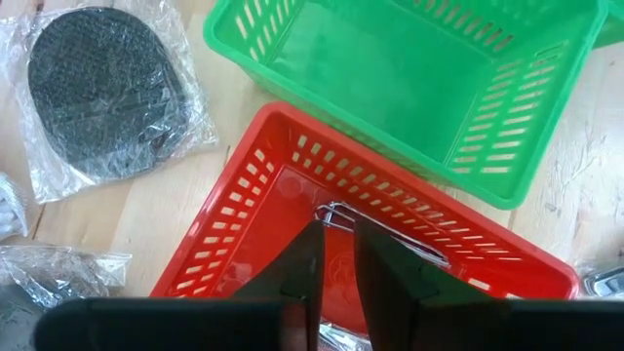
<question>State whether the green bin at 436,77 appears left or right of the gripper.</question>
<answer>Right</answer>
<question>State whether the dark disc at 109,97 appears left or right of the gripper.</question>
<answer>Left</answer>
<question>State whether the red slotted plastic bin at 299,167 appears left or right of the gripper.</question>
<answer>Left</answer>
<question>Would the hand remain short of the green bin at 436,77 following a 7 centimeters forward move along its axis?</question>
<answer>Yes</answer>
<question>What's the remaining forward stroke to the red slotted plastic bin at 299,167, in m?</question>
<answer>0.072 meters</answer>
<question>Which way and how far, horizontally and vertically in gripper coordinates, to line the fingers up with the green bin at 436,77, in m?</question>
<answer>Right: 0.066 meters; up: 0.048 meters</answer>
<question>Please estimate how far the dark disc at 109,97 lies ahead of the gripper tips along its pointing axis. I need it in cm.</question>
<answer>7.4 centimeters</answer>
